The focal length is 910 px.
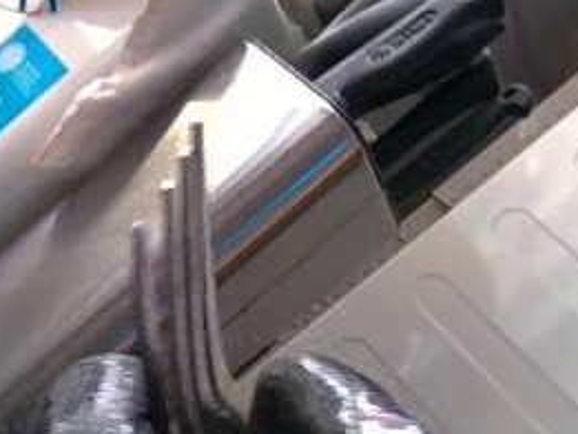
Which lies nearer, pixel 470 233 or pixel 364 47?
pixel 364 47

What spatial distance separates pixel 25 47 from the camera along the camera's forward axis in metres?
0.495

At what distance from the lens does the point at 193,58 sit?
18.54 inches

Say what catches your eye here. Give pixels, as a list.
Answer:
- metal fork [182,297]

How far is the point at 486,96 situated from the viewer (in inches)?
19.28

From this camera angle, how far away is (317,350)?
0.731 meters

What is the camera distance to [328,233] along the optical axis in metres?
0.461

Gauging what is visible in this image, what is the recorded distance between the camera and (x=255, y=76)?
46.0cm

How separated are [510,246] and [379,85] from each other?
1.091 ft

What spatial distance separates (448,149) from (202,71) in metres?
0.137

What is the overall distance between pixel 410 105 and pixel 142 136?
142 mm

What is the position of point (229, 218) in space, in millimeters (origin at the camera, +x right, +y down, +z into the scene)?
(-29, 1, 424)

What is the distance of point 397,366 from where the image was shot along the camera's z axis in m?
0.714

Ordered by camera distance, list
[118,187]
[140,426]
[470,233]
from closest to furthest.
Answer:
[140,426] < [118,187] < [470,233]

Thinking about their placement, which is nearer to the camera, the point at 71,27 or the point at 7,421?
the point at 7,421

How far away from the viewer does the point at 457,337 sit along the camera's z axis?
71.6 cm

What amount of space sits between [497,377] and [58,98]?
408 mm

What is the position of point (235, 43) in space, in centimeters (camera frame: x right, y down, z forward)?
(-3.0, -9.2, 48.3)
